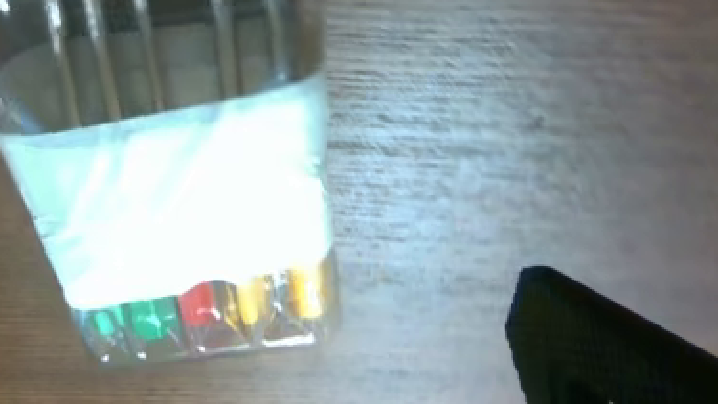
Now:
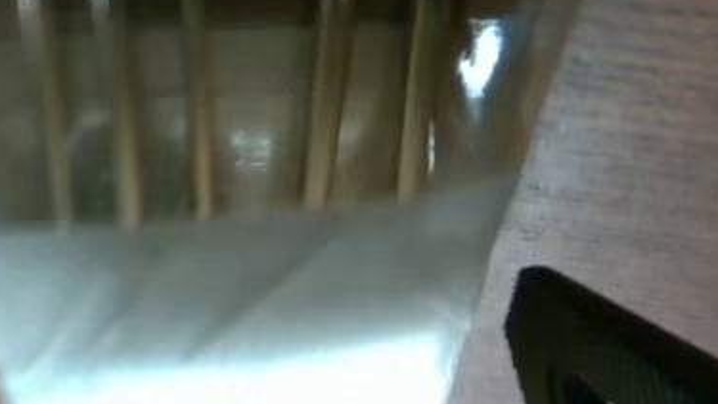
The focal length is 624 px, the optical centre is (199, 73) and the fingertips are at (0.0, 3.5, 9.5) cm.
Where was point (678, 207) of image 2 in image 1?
[479, 122]
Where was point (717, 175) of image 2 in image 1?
[494, 97]
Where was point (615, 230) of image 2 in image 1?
[444, 142]
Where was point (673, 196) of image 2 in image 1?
[471, 114]
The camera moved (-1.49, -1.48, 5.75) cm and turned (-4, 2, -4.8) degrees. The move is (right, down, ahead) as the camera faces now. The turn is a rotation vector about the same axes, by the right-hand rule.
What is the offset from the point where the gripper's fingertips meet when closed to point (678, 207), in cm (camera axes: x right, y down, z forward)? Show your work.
Match in image 1: (479, 122)
Lens distortion: small
With the camera's turn undone = (479, 122) rotated by (4, -2, 4.8) degrees = (449, 100)
Shift in x = 449 - 678 = -229 px
Pixels from centre = 449 - 199 = 250 px
Depth = (focal length * move right - pixels from centre * move ahead) / shift = (624 * (-1.49) - 250 * 5.75) / (-229) = (-929.76 - 1437.5) / (-229) = -2367.26 / (-229) = 10.3 cm
Right of the camera = (x - centre x) * depth / focal length = (678 - 199) * 10.3 / 624 = 7.9 cm
Down from the camera = (y - centre y) * depth / focal length = (207 - 73) * 10.3 / 624 = 2.2 cm
Offset = (right, down, depth) - fingertips = (7.9, 2.2, 10.3) - (0.0, 3.5, 9.5) = (7.9, -1.3, 0.8) cm
Would closing now pinch that exact spot? no
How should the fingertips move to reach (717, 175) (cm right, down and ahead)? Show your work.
Match in image 1: (494, 97)
Lens distortion: small
With the camera's turn undone = (494, 97) rotated by (4, -2, 4.8) degrees = (466, 77)
Shift in x = 466 - 717 = -251 px
Pixels from centre = 466 - 199 = 267 px
Depth = (focal length * move right - pixels from centre * move ahead) / shift = (624 * (-1.49) - 267 * 5.75) / (-251) = (-929.76 - 1535.25) / (-251) = -2465.01 / (-251) = 9.8 cm
Right of the camera = (x - centre x) * depth / focal length = (717 - 199) * 9.8 / 624 = 8.1 cm
Down from the camera = (y - centre y) * depth / focal length = (175 - 73) * 9.8 / 624 = 1.6 cm
Offset = (right, down, depth) - fingertips = (8.1, 1.6, 9.8) - (0.0, 3.5, 9.5) = (8.1, -1.9, 0.3) cm
Would closing now pinch that exact spot? no
